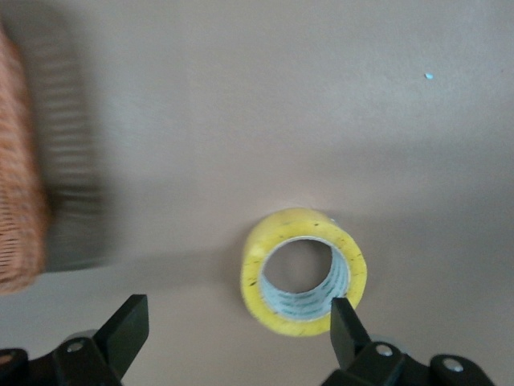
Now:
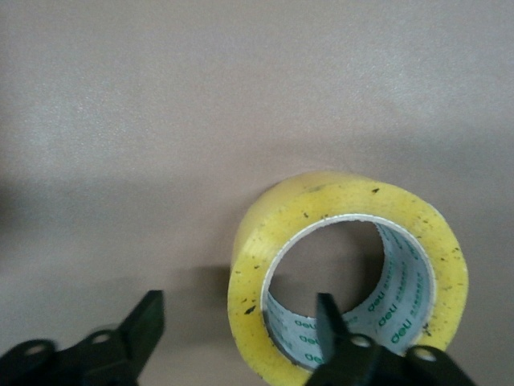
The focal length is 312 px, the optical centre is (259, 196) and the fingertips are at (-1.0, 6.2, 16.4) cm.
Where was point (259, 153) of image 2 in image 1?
[259, 197]
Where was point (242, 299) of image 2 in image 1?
[248, 278]
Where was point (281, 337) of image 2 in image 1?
[269, 299]
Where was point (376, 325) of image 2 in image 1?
[324, 296]
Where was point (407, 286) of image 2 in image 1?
[340, 274]
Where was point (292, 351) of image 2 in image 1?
[275, 307]
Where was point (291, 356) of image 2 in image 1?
[274, 309]
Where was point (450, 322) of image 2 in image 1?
[357, 292]
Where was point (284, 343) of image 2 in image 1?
[270, 302]
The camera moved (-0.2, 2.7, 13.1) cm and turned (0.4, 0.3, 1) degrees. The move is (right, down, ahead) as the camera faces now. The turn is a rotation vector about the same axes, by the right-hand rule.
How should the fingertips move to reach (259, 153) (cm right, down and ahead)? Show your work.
In image 1: (259, 197)
Lens distortion: small
Corrected for the turn = (259, 197) rotated by (-0.4, -0.3, -1) degrees = (257, 199)
Shift in y = 199 − 153 = 46 px
Pixels from centre = 199 − 196 = 3 px
Depth = (focal length × move down − pixels from centre × move ahead) / shift = (312 × 2.7 − 3 × 13.1) / 46 = (842.4 − 39.3) / 46 = 803.1 / 46 = 17.5 cm
Right of the camera = (x − centre x) × depth / focal length = (259 − 259) × 17.5 / 312 = 0.0 cm
Down from the camera = (y − centre y) × depth / focal length = (153 − 196) × 17.5 / 312 = -2.4 cm
Offset = (right, down, depth) − fingertips = (0.0, -2.4, 17.5) − (-1.0, 6.2, 16.4) = (1.0, -8.6, 1.1) cm
Would the fingertips close on that exact spot? no
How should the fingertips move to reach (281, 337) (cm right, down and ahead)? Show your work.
In image 1: (269, 299)
Lens distortion: small
Corrected for the turn = (269, 299) rotated by (-0.4, -0.3, -1) degrees = (269, 301)
Shift in y = 301 − 337 = -36 px
Pixels from centre = 301 − 196 = 105 px
Depth = (focal length × move down − pixels from centre × move ahead) / shift = (312 × 2.7 − 105 × 13.1) / (-36) = (842.4 − 1375.5) / (-36) = -533.1 / (-36) = 14.8 cm
Right of the camera = (x − centre x) × depth / focal length = (281 − 259) × 14.8 / 312 = 1.0 cm
Down from the camera = (y − centre y) × depth / focal length = (337 − 196) × 14.8 / 312 = 6.7 cm
Offset = (right, down, depth) − fingertips = (1.0, 6.7, 14.8) − (-1.0, 6.2, 16.4) = (2.0, 0.5, -1.6) cm
Would the fingertips close on that exact spot? maybe
